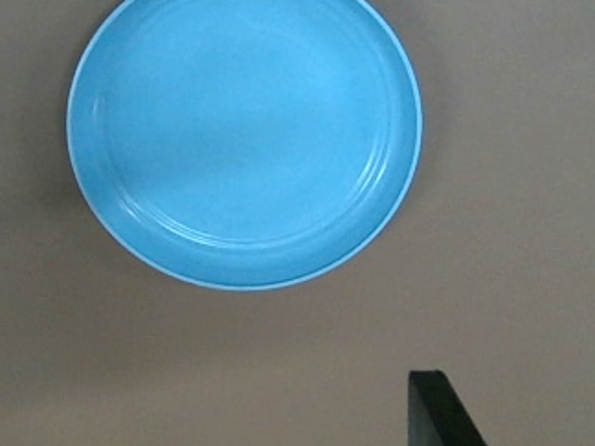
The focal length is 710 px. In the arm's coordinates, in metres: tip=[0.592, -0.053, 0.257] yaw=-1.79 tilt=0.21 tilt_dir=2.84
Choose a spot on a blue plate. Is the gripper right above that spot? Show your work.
Blue plate: pixel (245, 122)
Spot straight below the gripper: (231, 83)
Offset right in the image ≈ 0.008 m
Offset up in the image ≈ -0.023 m
Image right, in the arm's axes = (cos(yaw), sin(yaw)) = (cos(-1.79), sin(-1.79)) = (-0.217, -0.976)
Image up, in the arm's axes = (-sin(yaw), cos(yaw)) = (0.976, -0.217)
Move = offset right · image right + offset up · image up = 0.008 · (-0.217, -0.976) + (-0.023) · (0.976, -0.217) = (-0.024, -0.003) m
New position = tip + move = (0.592, -0.053) + (-0.024, -0.003) = (0.568, -0.056) m
Distance to move = √((-0.024)² + (-0.003)²) = 0.024 m
Lined up (within 0.02 m)? 0.024 ≥ 0.02, so no
